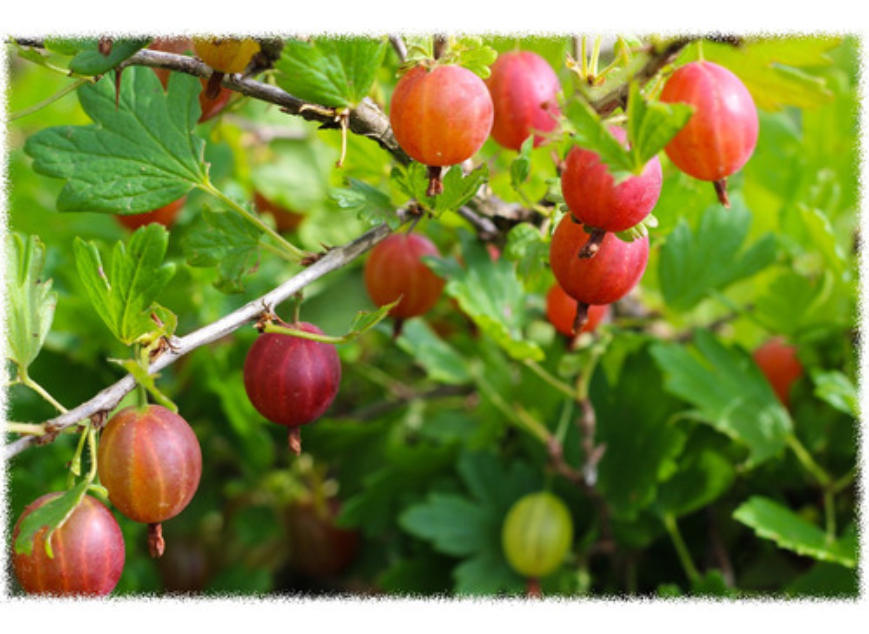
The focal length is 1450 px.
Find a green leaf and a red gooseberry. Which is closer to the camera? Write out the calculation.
Green leaf: at (126, 146), depth: about 27.5 cm
Red gooseberry: at (150, 466), depth: about 23.4 cm
Compare the depths: 23.4 < 27.5
Closer: red gooseberry
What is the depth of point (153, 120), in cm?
27.7
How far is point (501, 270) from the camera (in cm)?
31.9
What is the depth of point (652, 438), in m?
0.336
